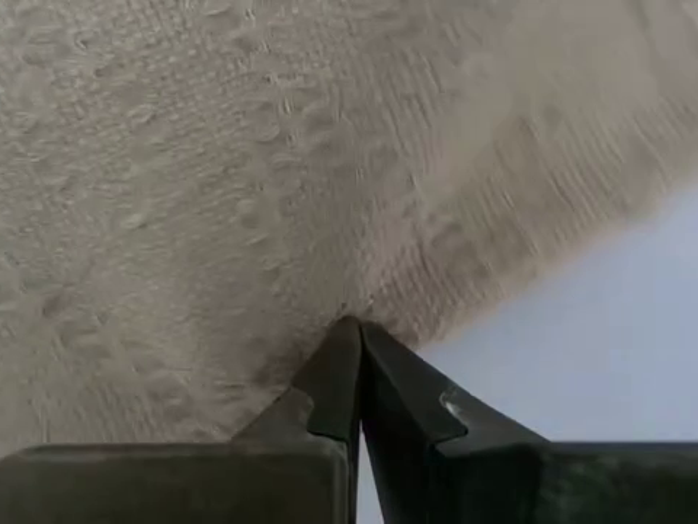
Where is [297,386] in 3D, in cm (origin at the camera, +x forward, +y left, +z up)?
(7.4, 0.8, -2.0)

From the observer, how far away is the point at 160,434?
10.6cm

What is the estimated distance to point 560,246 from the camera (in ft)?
0.37

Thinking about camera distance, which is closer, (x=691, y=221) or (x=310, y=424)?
(x=310, y=424)

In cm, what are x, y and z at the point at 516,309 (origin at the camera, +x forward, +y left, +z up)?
(11.5, -4.0, -1.1)

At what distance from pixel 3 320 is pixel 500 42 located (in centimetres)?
11.8

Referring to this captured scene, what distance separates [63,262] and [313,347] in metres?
0.06

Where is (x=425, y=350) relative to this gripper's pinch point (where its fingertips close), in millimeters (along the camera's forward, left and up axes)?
(4, -17, -1)

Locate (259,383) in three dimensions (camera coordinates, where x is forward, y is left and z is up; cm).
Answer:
(11.3, 2.2, -3.0)

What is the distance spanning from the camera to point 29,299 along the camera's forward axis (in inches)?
3.68

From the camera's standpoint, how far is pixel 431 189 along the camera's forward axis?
0.11 m

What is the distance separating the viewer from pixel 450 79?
98mm

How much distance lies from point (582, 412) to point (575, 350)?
0.02m

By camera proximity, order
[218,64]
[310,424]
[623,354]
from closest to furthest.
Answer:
[310,424] < [218,64] < [623,354]

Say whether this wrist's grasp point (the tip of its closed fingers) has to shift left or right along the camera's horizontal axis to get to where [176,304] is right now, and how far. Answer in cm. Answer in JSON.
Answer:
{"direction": "left", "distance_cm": 4.0}

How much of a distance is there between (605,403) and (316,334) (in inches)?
3.21

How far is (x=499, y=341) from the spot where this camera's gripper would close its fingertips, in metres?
0.04

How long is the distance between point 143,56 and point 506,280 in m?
0.09

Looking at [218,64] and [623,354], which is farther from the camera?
[623,354]

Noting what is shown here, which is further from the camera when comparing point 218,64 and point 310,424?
point 218,64

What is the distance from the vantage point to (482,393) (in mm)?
121

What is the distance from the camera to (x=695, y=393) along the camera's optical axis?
0.446ft

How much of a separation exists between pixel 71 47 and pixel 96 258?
0.134ft

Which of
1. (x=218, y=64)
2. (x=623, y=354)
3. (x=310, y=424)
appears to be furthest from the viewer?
(x=623, y=354)

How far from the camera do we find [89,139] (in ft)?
0.29

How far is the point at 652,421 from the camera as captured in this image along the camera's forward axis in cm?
13.6
